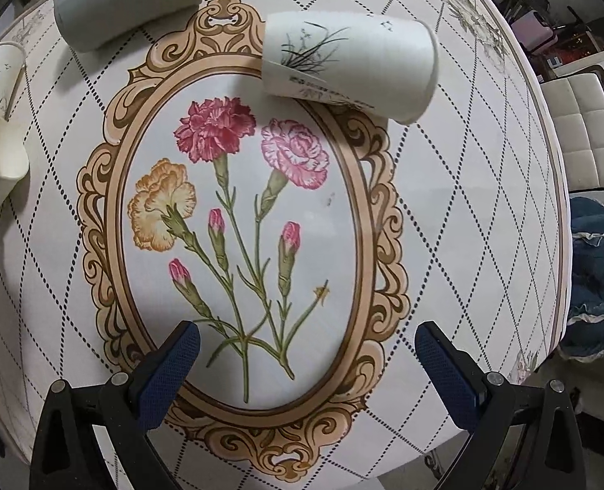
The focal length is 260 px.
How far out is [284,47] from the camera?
0.303ft

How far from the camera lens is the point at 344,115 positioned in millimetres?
148

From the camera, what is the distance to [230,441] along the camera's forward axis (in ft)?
0.456

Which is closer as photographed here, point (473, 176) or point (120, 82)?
point (120, 82)

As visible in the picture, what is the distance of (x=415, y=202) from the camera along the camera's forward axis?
0.525ft

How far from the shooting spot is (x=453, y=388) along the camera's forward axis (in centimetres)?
6.8

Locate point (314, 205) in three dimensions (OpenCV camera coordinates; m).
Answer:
(0.007, -0.023, 0.147)

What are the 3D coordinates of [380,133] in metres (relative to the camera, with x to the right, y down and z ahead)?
(0.052, -0.074, 0.154)

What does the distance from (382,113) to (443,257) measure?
0.109 meters

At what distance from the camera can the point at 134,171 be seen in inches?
4.85

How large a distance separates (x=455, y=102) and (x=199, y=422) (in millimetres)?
321

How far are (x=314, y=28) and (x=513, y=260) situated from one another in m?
0.253

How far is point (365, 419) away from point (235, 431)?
0.322ft

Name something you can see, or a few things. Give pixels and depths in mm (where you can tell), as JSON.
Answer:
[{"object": "round table", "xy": [456, 225], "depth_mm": 169}, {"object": "white seat", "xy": [589, 133]}, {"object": "paper cup", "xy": [351, 64], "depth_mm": 96}]

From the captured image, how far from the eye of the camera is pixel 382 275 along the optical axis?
15.6 centimetres

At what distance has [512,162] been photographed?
0.613 ft

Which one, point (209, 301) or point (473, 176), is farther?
point (473, 176)
